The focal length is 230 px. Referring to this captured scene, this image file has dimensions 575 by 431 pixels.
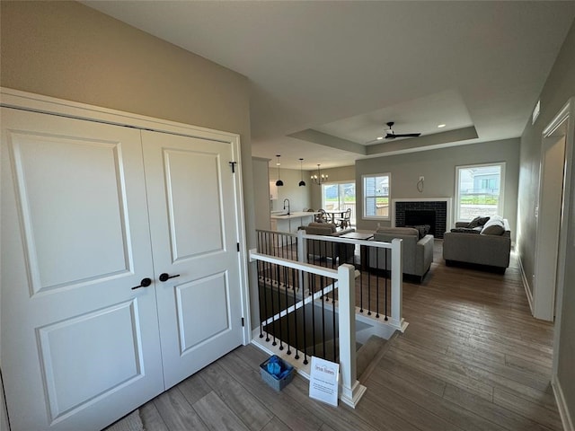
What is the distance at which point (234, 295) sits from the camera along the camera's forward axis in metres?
2.31

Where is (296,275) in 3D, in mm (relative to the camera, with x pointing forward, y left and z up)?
(4379, -161, -1124)

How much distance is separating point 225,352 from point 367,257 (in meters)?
3.00

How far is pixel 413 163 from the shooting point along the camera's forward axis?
7.38 meters

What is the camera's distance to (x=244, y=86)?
237 centimetres

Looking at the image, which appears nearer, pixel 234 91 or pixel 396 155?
pixel 234 91

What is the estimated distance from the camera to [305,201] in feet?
38.8

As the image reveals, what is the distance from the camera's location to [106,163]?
1540 millimetres

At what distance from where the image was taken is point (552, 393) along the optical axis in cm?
171

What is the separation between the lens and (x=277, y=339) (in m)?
2.44

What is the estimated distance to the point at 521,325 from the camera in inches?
101

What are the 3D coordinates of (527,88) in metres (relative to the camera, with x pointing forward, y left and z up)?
(2.79, -2.88, 1.52)

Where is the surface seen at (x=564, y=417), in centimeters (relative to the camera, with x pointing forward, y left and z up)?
(149, -178, -130)

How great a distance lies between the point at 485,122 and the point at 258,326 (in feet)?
16.8

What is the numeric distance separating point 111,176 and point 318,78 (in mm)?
2106

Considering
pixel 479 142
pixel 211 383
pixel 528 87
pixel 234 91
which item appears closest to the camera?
pixel 211 383

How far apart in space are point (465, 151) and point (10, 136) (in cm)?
838

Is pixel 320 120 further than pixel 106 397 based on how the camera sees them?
Yes

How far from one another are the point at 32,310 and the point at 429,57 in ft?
11.3

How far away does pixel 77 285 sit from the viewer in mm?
1461

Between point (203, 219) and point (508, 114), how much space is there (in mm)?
4929

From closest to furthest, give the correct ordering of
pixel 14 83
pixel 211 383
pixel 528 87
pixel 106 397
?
pixel 14 83
pixel 106 397
pixel 211 383
pixel 528 87
